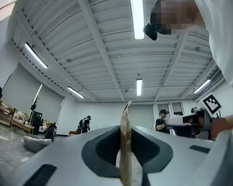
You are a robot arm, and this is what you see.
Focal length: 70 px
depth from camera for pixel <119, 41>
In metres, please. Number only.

1.45

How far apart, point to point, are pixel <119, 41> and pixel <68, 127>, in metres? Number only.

5.74

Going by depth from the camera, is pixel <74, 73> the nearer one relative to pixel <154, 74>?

nope

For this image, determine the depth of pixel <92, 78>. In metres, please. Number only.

2.79

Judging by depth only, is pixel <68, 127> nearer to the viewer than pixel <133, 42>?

nope

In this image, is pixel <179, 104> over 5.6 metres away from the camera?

nope

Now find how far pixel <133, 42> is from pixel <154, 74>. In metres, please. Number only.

1.42

